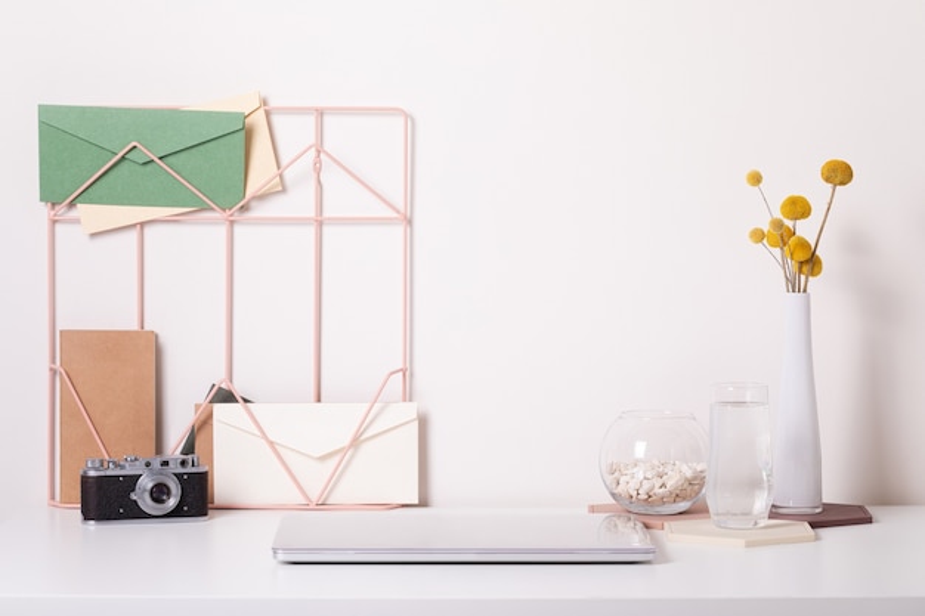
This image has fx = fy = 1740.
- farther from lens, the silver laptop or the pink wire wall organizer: the pink wire wall organizer
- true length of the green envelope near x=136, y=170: 0.22 meters
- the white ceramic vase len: 0.22 meters
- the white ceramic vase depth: 1.76 meters
